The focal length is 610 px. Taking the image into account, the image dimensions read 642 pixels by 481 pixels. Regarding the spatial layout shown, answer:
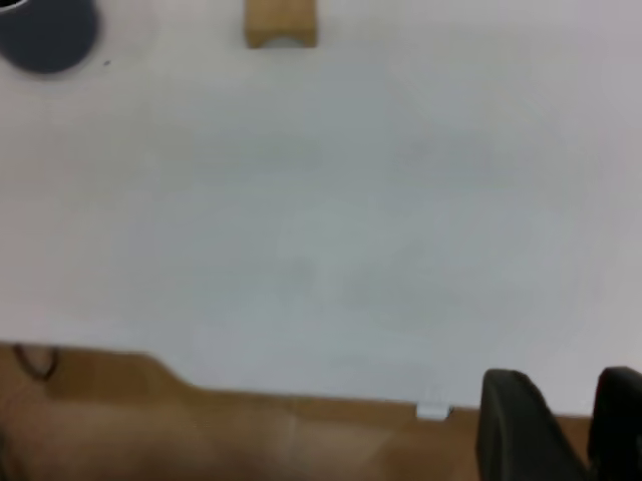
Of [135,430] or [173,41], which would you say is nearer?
[173,41]

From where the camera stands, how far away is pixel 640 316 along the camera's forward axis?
1.514 ft

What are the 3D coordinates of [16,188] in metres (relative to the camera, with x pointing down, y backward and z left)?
(-0.048, -0.515, 0.250)

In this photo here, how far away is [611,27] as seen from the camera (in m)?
0.53

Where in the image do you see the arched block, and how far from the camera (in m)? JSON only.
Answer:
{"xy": [281, 22], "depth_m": 0.510}

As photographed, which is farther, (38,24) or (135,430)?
(135,430)

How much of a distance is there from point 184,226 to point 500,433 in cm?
42.2

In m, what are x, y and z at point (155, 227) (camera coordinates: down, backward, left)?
(-0.015, -0.499, 0.131)

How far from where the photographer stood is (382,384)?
1.499ft

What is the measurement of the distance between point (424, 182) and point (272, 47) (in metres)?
0.18

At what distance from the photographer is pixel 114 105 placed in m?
0.53

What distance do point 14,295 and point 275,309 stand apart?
0.684 ft

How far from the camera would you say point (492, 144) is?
0.50m

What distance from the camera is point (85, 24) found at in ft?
1.76

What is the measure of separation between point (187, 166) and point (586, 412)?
1.192ft

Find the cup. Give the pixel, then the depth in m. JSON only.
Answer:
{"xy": [49, 35], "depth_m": 0.533}

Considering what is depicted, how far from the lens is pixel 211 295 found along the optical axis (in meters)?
0.48

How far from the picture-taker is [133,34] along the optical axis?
0.55 m

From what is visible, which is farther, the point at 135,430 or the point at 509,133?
the point at 135,430
